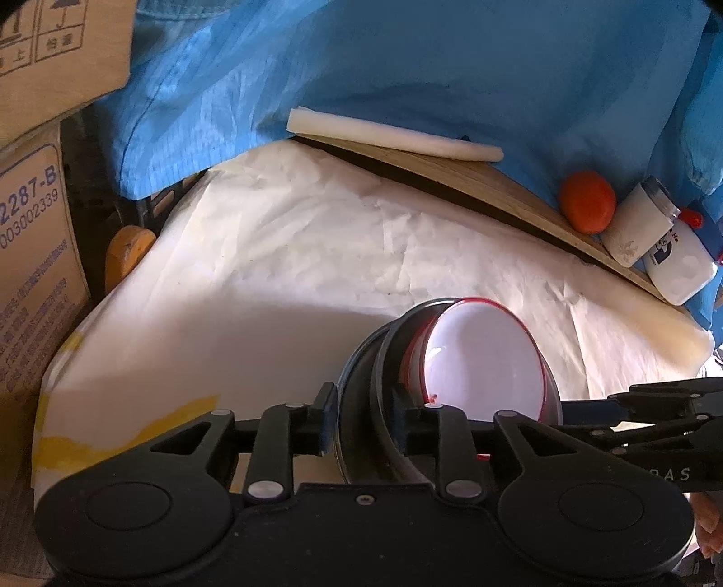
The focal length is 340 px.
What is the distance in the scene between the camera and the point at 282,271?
25.3 centimetres

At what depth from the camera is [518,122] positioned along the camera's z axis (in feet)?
1.02

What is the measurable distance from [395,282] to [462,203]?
0.15m

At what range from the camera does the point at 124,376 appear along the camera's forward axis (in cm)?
15.1

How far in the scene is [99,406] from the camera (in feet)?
0.44

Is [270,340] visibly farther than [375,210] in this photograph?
No

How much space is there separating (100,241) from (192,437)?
0.20 meters

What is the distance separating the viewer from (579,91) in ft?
0.82

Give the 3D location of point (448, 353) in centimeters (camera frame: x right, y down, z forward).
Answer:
(4.3, 2.2, 16.9)

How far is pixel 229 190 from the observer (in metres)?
0.27

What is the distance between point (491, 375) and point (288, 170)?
0.27m

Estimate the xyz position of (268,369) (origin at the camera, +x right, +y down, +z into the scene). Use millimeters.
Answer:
(-59, 36, 198)

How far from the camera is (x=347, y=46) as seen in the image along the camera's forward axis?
224 millimetres

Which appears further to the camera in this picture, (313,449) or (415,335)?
(415,335)

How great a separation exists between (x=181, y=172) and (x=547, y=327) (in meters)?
0.36

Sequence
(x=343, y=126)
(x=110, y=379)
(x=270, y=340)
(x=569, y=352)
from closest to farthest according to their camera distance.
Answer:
(x=110, y=379) → (x=270, y=340) → (x=343, y=126) → (x=569, y=352)

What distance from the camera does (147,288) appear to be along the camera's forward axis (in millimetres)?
178

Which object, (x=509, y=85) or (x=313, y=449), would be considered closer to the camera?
(x=313, y=449)

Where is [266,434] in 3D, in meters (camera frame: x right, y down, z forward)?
(-0.026, 0.032, 0.082)

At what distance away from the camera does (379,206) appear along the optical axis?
33.4cm

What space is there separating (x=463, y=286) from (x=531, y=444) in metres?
0.24

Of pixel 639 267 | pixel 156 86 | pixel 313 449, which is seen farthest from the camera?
pixel 639 267

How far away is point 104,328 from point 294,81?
0.24m
